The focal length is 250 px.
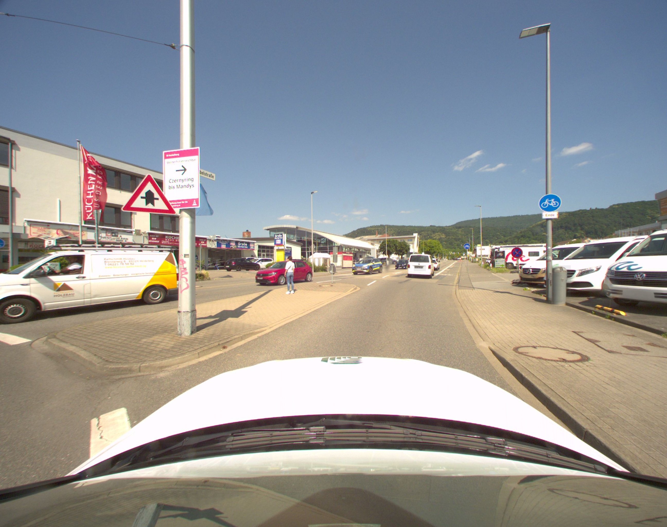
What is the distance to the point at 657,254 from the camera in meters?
5.80

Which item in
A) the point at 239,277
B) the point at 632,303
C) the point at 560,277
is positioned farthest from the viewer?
the point at 239,277

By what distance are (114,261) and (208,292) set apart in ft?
12.8

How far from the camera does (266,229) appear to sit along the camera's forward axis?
6385cm

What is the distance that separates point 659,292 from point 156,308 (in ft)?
44.1

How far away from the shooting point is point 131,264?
8458 mm

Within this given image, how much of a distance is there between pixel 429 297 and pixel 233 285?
10.8 meters

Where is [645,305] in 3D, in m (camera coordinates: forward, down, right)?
(6.36, 1.09, 7.83)

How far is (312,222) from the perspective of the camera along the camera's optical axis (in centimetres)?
2857

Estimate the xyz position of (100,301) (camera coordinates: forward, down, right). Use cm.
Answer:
(781, 121, -743)

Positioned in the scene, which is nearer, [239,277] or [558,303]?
[558,303]

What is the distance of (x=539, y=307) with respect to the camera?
24.2 feet

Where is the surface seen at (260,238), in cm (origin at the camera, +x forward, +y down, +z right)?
(3962, -374, -1233)

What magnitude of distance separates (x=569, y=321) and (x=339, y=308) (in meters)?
5.76

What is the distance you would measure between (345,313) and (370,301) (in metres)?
2.19

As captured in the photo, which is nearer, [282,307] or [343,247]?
[282,307]

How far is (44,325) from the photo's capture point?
20.6 ft

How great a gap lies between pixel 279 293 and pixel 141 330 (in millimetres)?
6069

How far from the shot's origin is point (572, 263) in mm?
8614

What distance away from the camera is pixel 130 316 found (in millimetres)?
6853

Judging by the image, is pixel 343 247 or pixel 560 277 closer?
pixel 560 277

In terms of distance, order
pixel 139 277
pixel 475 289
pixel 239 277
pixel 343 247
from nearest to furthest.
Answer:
pixel 139 277 → pixel 475 289 → pixel 239 277 → pixel 343 247

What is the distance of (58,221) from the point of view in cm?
2047
